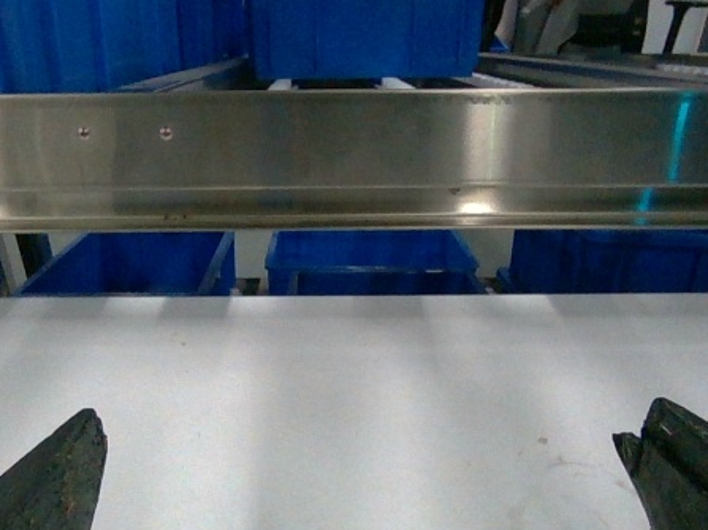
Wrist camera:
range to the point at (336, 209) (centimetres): 47
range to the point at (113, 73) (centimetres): 59
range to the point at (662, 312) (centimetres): 54
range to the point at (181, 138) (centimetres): 44
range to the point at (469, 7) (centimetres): 92
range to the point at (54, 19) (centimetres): 45
